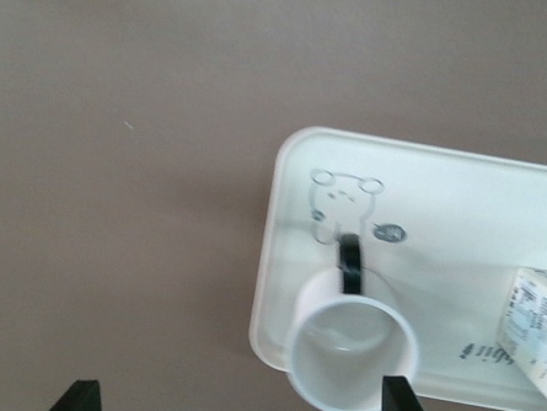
Q1. Where in the image can you see the tray? (Use 'can't see it' if it's out of view.)
A1. 467,204

Q2. I want to know how far point 531,142 is from the camera.
A2. 38.3cm.

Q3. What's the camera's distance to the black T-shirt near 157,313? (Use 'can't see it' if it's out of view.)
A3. can't see it

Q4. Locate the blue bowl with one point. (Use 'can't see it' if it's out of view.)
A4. can't see it

